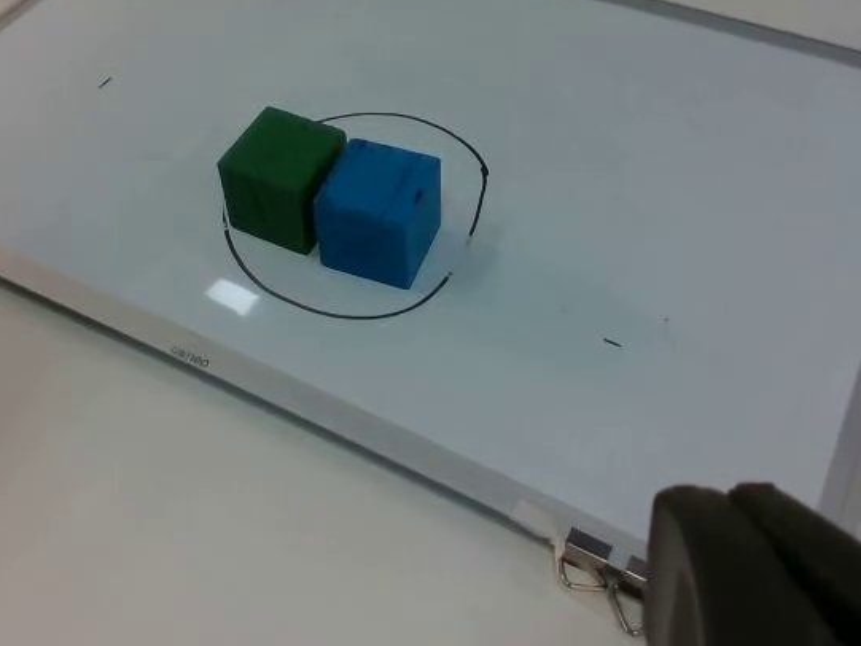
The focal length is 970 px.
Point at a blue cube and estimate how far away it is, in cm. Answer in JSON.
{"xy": [377, 201], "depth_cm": 47.3}
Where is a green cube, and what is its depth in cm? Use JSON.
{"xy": [276, 167], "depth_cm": 49.4}
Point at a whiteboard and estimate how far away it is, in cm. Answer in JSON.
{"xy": [643, 326], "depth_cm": 48.1}
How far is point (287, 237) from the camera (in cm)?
51.0
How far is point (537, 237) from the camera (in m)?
0.522
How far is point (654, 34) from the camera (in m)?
0.631
